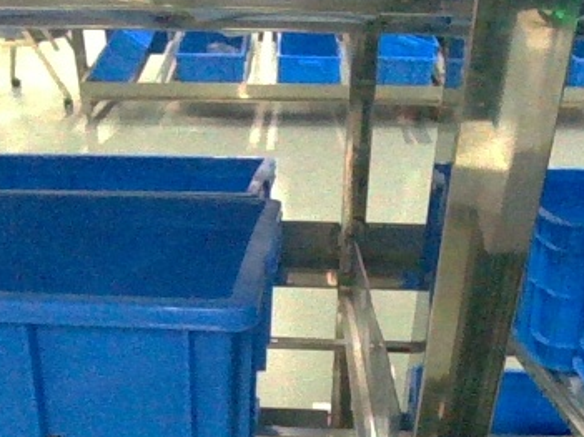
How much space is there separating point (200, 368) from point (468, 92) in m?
0.244

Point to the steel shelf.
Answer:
[494, 208]

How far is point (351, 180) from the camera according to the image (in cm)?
105.1

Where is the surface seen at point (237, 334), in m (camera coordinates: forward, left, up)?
(0.416, 0.034, -0.073)

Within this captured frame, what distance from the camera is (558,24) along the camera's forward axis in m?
0.245

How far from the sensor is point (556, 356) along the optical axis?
0.697m

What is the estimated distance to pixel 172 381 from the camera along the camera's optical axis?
1.356ft

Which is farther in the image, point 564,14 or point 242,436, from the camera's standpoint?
point 242,436

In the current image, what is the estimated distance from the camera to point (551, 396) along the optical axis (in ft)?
2.258

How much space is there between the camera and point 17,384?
421 millimetres

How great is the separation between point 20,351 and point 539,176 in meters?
0.318

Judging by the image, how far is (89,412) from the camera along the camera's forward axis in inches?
16.70

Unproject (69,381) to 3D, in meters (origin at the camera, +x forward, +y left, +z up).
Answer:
(0.418, 0.141, -0.103)

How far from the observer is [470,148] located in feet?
0.872

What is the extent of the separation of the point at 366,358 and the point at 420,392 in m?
0.402
